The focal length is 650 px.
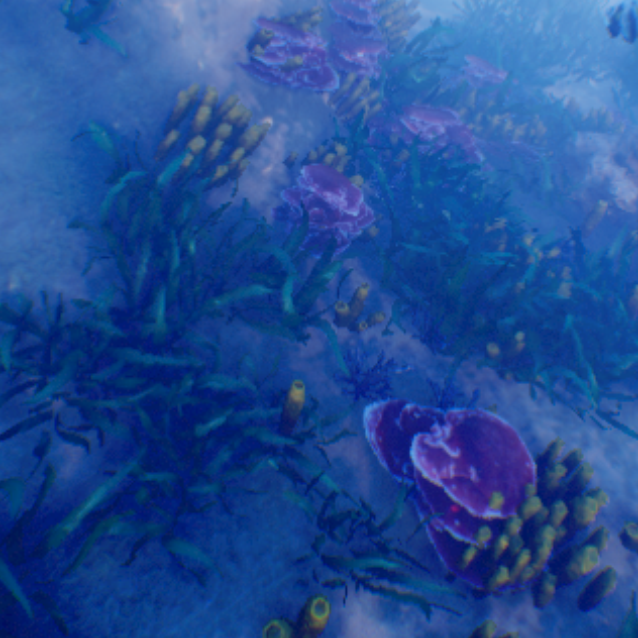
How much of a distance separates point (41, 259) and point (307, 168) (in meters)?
3.08

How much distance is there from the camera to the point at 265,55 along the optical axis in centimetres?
807

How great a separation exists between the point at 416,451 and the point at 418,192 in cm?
428

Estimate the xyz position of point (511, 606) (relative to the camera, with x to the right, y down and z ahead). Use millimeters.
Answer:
(1598, 2269, 5694)

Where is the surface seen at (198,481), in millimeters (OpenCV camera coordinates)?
(-959, 1261, 5727)

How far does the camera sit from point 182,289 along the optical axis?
6.87m

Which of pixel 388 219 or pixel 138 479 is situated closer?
pixel 138 479

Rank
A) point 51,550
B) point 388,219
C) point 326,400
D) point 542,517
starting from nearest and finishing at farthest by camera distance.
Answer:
1. point 51,550
2. point 542,517
3. point 326,400
4. point 388,219

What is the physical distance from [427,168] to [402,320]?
2578 millimetres

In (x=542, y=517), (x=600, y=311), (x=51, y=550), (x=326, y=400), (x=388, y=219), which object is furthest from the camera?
(x=388, y=219)

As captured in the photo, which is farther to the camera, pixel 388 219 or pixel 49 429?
pixel 388 219

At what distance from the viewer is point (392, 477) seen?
6175mm

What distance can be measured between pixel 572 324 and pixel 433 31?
574cm

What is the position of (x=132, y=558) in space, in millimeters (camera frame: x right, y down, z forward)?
(-1354, 1692, 5308)

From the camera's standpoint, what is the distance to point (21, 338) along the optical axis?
6.03m

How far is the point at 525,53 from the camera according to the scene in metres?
13.1

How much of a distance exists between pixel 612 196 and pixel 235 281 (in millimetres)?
6148

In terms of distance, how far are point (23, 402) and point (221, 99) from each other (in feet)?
14.7

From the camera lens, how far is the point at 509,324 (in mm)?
7073

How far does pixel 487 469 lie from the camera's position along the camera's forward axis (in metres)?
5.64

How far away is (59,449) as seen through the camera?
568 centimetres

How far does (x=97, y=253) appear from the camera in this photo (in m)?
6.66

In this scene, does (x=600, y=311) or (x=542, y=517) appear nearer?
(x=542, y=517)
